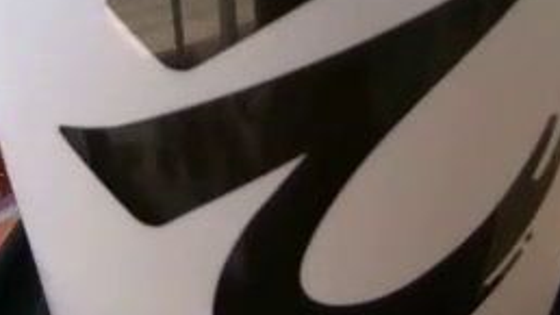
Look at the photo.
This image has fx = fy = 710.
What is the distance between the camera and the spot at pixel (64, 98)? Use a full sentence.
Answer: Measured from the camera, the spot at pixel (64, 98) is 2.4 in away.
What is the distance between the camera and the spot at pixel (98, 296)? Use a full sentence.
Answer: Measured from the camera, the spot at pixel (98, 296) is 2.8 in away.
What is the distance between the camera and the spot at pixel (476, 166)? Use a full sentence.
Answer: Measured from the camera, the spot at pixel (476, 166) is 2.5 in away.
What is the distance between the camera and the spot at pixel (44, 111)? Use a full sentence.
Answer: Measured from the camera, the spot at pixel (44, 111) is 2.5 in away.
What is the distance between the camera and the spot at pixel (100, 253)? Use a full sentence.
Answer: Measured from the camera, the spot at pixel (100, 253) is 2.6 in away.
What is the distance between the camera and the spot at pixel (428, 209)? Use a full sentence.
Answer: Measured from the camera, the spot at pixel (428, 209) is 2.5 in away.
